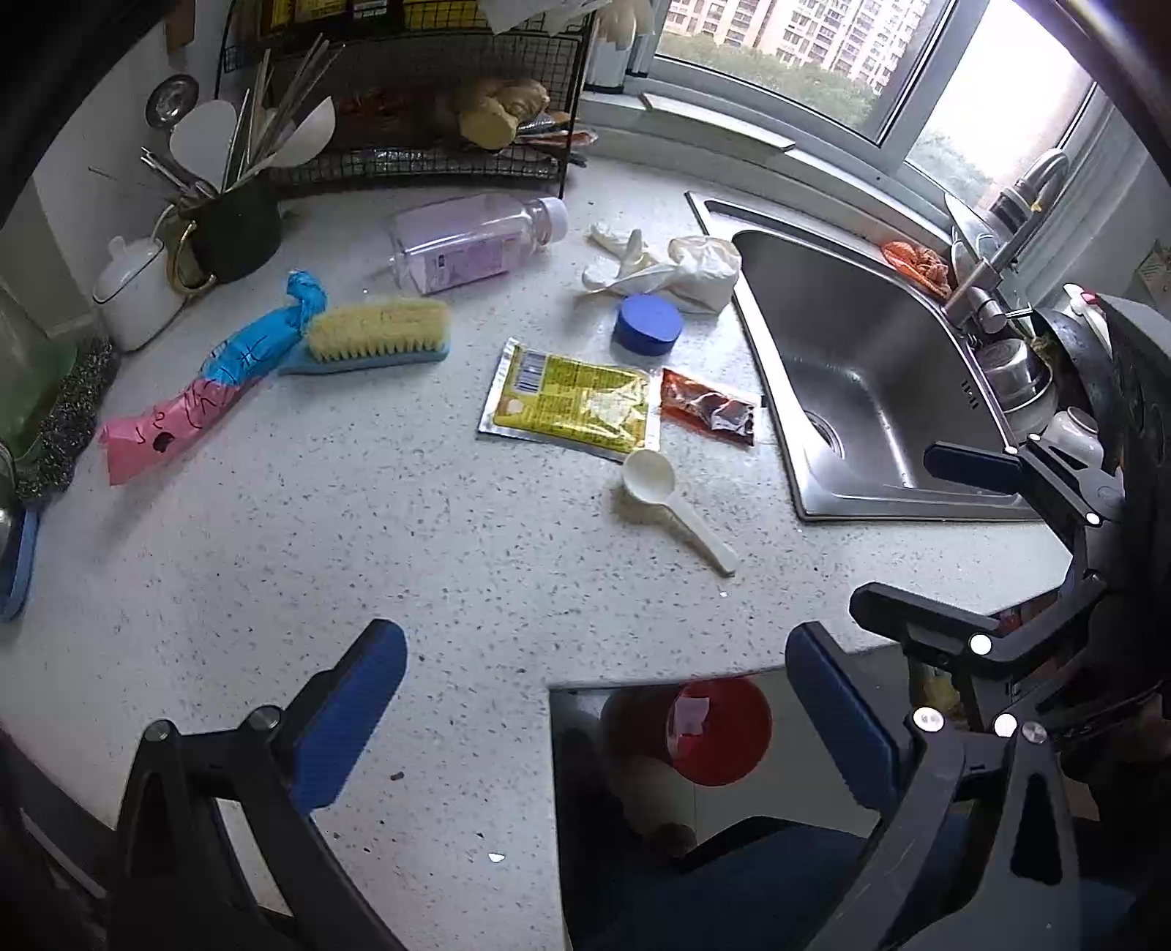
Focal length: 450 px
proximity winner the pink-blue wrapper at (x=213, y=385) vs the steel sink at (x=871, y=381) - the pink-blue wrapper
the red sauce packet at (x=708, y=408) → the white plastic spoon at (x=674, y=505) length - 8.2 centimeters
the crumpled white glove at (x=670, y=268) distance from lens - 30.3 centimeters
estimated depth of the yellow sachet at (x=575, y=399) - 26.3 centimeters
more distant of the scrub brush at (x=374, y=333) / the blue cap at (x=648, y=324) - the blue cap
